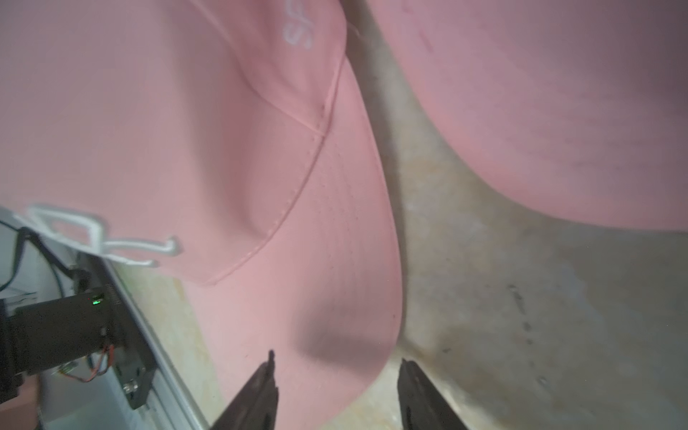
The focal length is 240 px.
How far from the tips of my gripper is the white embroidered logo at (297, 30)? (Unit: centimetres) Answer in a sentence. It's 11.9 cm.
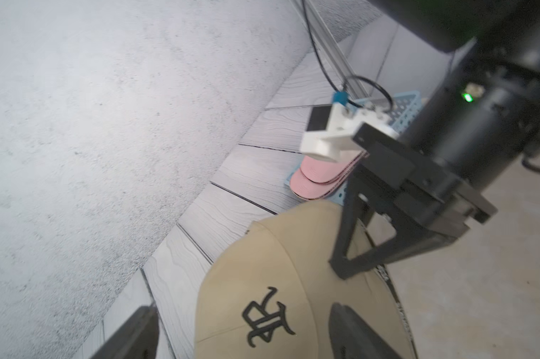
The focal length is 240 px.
How far from the tips of my gripper is the tan cap at (271, 289)? (Unit: centimetres) Answer in a sentence. It's 7.1 cm.
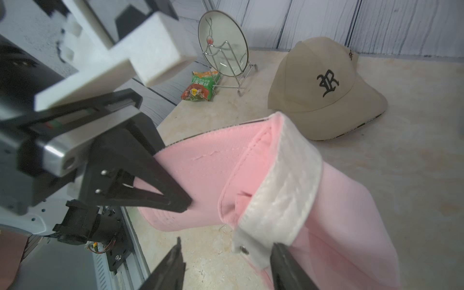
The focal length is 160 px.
How far from the tips of my gripper is the brim at (322, 124)? (Unit: centimetres) Answer in a sentence. It's 33.9 cm.
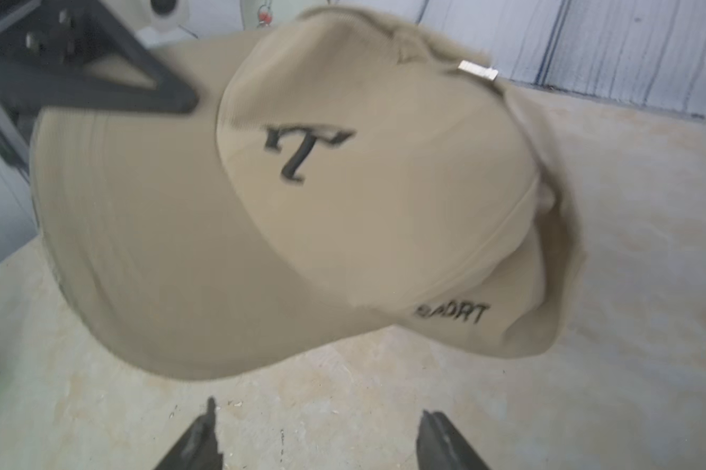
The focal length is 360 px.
How far from the tips of my gripper is the tan baseball cap at (355, 197)? (Unit: centimetres) Answer in a sentence. It's 8.4 cm.
